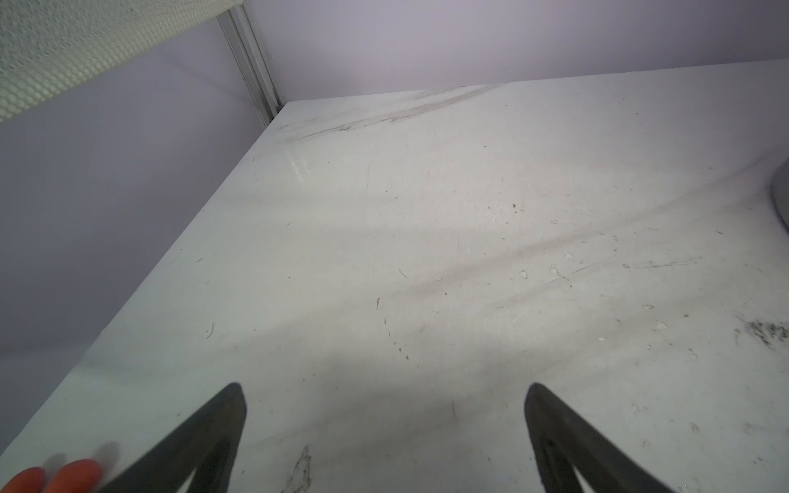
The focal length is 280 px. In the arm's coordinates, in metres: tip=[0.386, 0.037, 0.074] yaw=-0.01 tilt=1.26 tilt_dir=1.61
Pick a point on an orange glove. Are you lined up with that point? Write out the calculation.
Orange glove: at (78, 476)
Going straight down, the gripper lands at: (403, 443)
Error right in the picture ≈ -0.157 m
Error up in the picture ≈ -0.009 m
Picture right, in the arm's axes = (cos(yaw), sin(yaw)) = (cos(-0.01), sin(-0.01)) = (1.000, -0.010)
Picture up, in the arm's axes = (-sin(yaw), cos(yaw)) = (0.010, 1.000)
Move = error right × picture right + error up × picture up = -0.157 × (1.000, -0.010) + (-0.009) × (0.010, 1.000) = (-0.157, -0.007) m
New position = tip + move = (0.386, 0.037) + (-0.157, -0.007) = (0.229, 0.030) m
Length of the move = √((-0.157)² + (-0.007)²) = 0.157 m
Lined up (within 0.02 m)? 0.157 ≥ 0.02, so no
